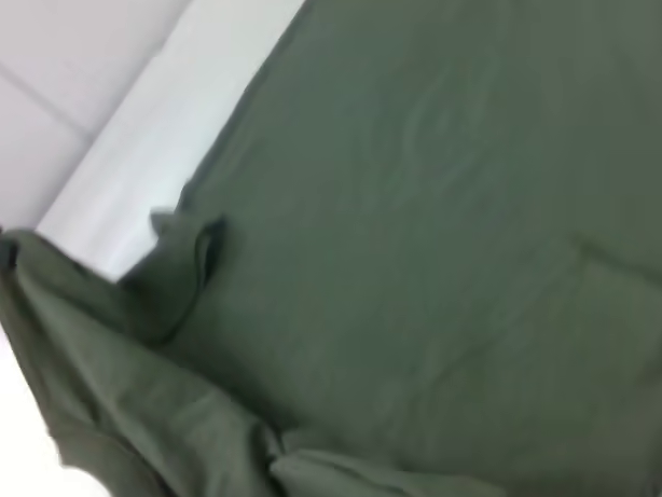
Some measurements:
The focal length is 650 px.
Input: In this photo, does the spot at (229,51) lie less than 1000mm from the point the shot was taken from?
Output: Yes
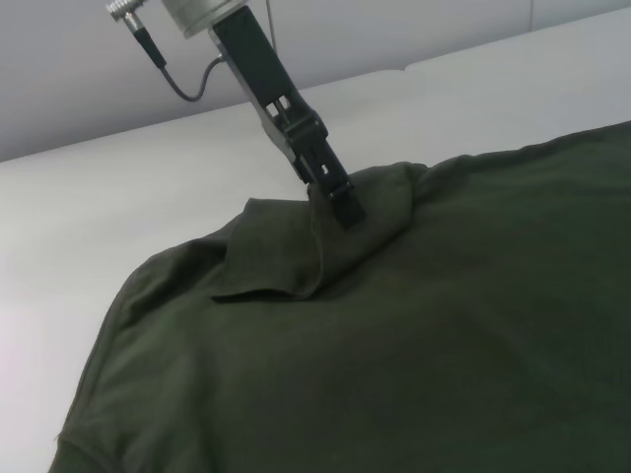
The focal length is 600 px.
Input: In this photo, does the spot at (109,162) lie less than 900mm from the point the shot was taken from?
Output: Yes
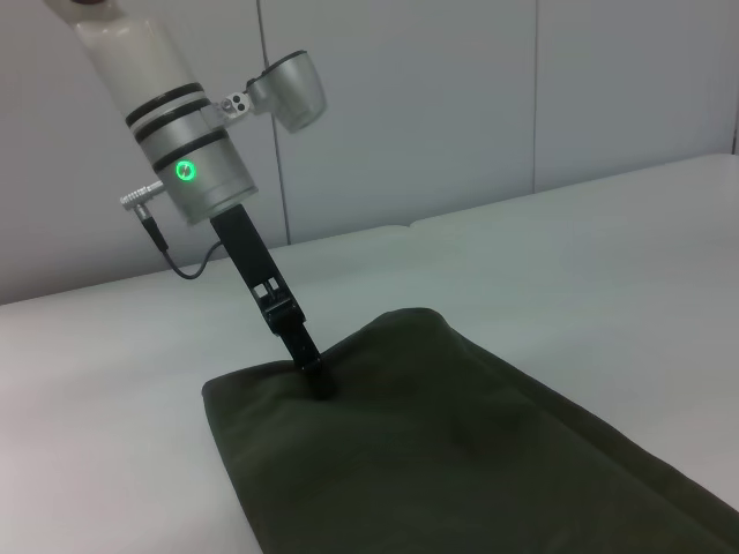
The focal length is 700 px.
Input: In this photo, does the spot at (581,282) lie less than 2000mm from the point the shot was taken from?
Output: Yes
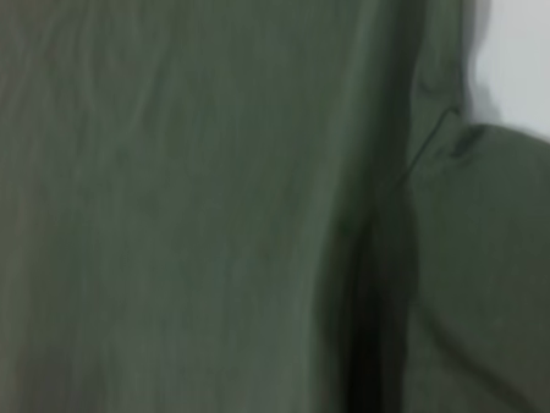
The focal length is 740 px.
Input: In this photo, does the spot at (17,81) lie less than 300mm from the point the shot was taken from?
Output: No
